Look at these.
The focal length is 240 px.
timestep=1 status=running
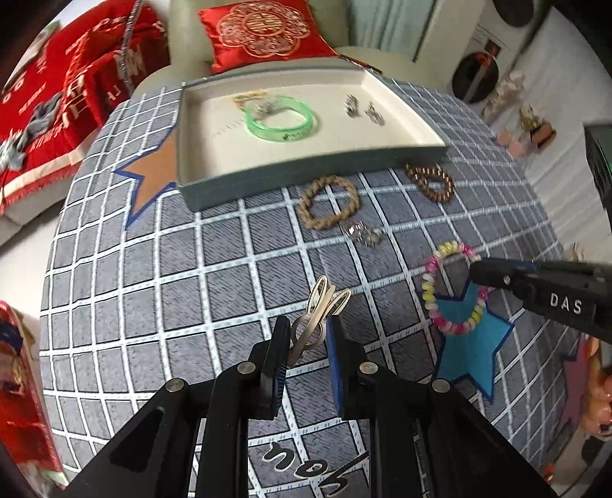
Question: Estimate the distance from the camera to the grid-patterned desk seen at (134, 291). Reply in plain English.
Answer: Relative to the camera, the grid-patterned desk seen at (134, 291) sits at a depth of 150 mm.

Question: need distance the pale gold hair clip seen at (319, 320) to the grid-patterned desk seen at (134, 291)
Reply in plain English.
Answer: A straight line from the pale gold hair clip seen at (319, 320) to the grid-patterned desk seen at (134, 291) would be 148 mm long.

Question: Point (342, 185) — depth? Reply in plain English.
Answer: The estimated depth of point (342, 185) from the camera is 207 mm.

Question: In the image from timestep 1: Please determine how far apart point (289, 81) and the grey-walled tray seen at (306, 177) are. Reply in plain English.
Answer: Measured in 3D, the distance from point (289, 81) to the grey-walled tray seen at (306, 177) is 210 mm.

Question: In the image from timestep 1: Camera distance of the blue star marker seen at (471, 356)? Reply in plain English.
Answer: The distance from the camera to the blue star marker seen at (471, 356) comes out to 159 mm.

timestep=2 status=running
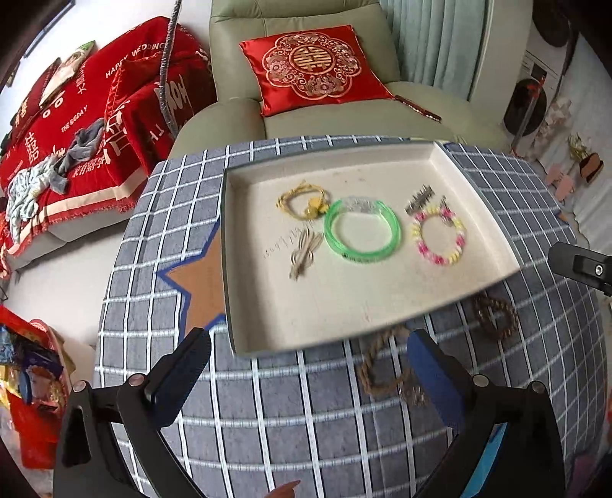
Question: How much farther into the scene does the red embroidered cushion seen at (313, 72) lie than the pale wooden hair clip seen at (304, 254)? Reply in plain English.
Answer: The additional distance from the camera to the red embroidered cushion seen at (313, 72), beyond the pale wooden hair clip seen at (304, 254), is 319 mm.

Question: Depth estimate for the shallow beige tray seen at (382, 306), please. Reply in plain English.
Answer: From the viewpoint of this photo, the shallow beige tray seen at (382, 306) is 196 mm away.

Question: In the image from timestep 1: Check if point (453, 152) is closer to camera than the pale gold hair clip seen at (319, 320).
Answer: No

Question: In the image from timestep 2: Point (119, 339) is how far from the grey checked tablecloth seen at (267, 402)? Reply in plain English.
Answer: A straight line from the grey checked tablecloth seen at (267, 402) to point (119, 339) would be 184 mm long.

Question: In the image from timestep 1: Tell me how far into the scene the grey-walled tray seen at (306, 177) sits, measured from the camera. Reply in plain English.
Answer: In camera coordinates, the grey-walled tray seen at (306, 177) has a depth of 198 mm.

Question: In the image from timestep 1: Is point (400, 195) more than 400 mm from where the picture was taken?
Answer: No

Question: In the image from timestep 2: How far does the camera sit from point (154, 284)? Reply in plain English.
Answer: The camera is separated from point (154, 284) by 222 mm.

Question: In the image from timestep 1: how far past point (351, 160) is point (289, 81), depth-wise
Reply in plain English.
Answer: The depth gap between point (351, 160) and the farther point (289, 81) is 78 mm.

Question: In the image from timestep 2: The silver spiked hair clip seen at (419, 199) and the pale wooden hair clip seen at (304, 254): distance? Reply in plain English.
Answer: The vector from the silver spiked hair clip seen at (419, 199) to the pale wooden hair clip seen at (304, 254) has a length of 148 mm.

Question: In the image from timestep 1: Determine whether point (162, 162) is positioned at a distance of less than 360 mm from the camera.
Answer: Yes

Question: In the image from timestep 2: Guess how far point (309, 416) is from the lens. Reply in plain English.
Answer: The camera sees point (309, 416) at a depth of 158 mm.

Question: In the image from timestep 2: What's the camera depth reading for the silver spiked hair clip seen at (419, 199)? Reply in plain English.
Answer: The distance from the camera to the silver spiked hair clip seen at (419, 199) comes out to 244 mm.

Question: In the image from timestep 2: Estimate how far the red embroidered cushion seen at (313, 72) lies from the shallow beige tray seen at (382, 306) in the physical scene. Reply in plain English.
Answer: Measured in 3D, the distance from the shallow beige tray seen at (382, 306) to the red embroidered cushion seen at (313, 72) is 697 mm.

